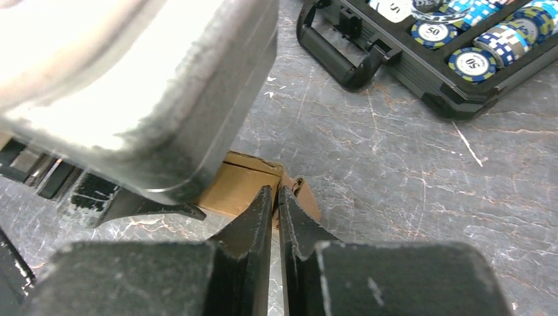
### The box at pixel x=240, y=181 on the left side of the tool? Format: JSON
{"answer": true}

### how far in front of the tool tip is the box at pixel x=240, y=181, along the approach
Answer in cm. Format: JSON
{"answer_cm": 1.3}

